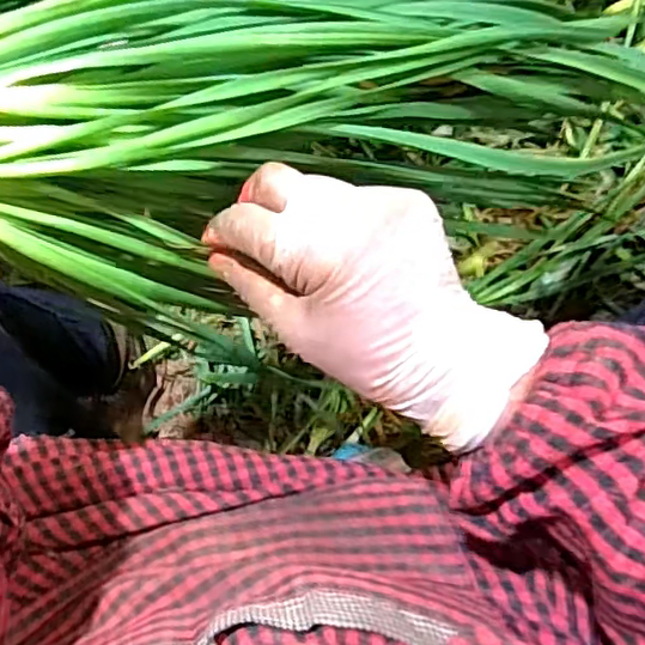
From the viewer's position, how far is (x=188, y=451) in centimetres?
41.1

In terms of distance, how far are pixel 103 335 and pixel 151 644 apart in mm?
427

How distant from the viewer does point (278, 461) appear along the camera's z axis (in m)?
0.41

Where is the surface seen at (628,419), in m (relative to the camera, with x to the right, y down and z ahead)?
(0.105, 0.035, 0.272)

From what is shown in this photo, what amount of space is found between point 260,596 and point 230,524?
0.213ft

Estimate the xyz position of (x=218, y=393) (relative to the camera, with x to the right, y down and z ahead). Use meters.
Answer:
(-0.129, 0.084, 0.801)

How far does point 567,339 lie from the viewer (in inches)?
11.64

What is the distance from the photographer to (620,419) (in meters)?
0.27

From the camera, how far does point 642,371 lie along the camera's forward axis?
11.50 inches

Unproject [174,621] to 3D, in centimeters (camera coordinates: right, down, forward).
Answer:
(-7.5, 14.7, 32.9)

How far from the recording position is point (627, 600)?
278 millimetres

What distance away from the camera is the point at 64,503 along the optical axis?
1.280 feet

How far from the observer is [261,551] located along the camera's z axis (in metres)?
0.38

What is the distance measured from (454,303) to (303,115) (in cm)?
10.8

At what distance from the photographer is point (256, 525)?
387 millimetres

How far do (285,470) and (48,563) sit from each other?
0.15 m

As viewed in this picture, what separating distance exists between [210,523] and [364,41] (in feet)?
0.86
